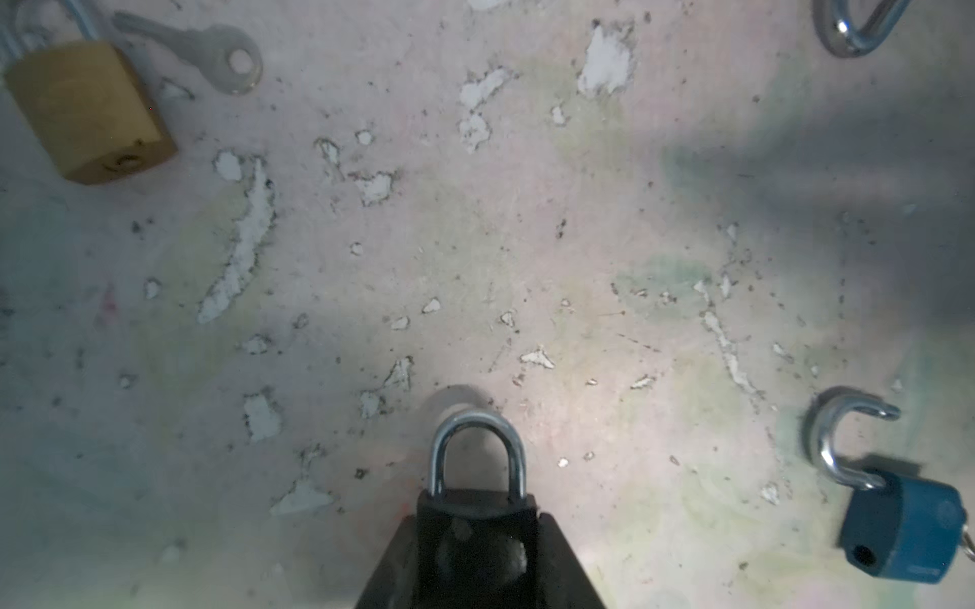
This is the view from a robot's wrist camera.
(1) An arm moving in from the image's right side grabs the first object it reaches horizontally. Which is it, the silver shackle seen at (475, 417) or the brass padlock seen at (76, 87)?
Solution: the silver shackle
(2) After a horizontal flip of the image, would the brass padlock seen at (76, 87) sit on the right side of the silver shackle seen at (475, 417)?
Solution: yes
